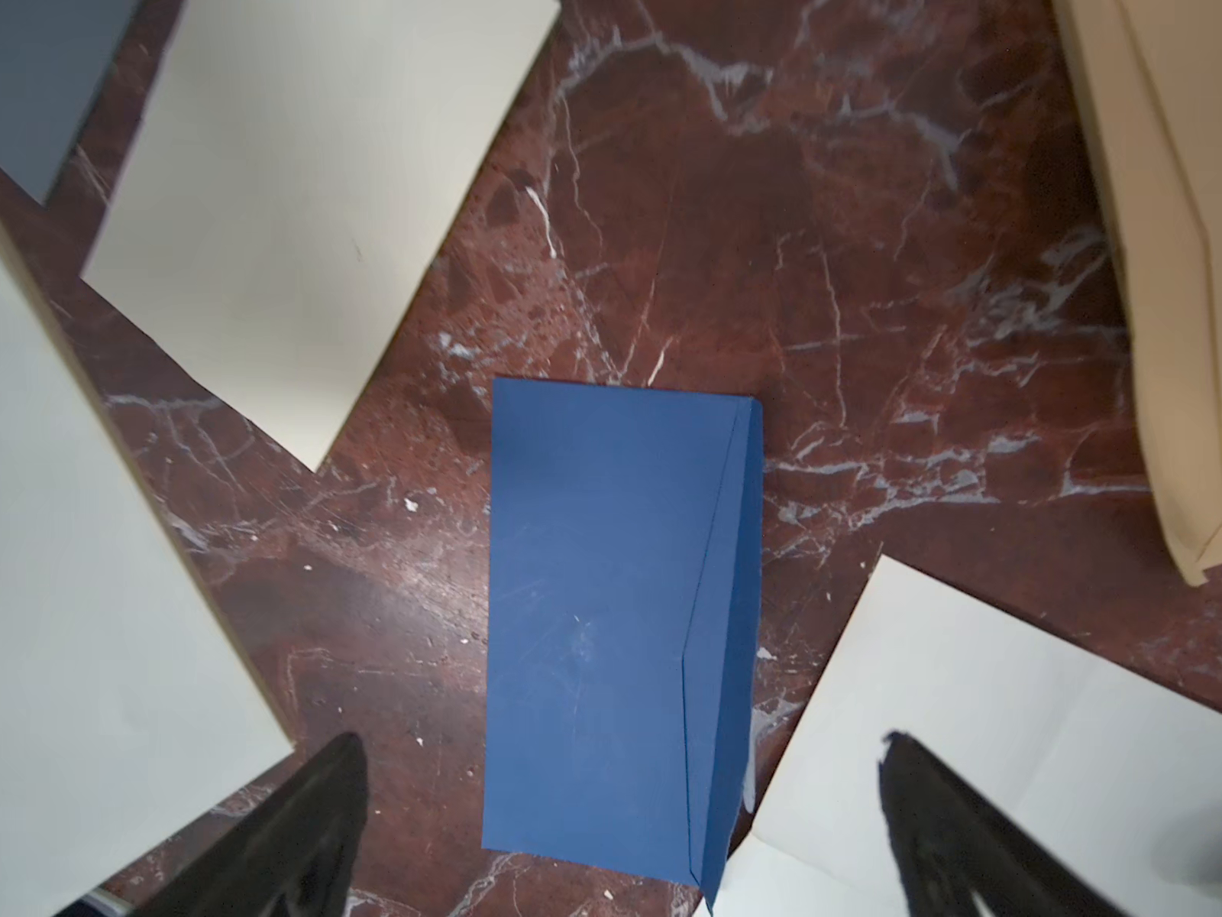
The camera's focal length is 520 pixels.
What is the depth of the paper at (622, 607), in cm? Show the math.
Actual span ~ 21.9 cm
Endpoints: (615, 869), (629, 389)
Span in pixels = sqrt((629 - 615)**2 + (869 - 389)**2) = 480 px
Distance from the camera = focal length * actual span / span in pixels = 520 * 21.9 / 480 = 23.7 cm
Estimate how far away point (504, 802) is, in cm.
25.8
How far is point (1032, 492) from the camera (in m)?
0.201
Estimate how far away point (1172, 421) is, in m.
0.188
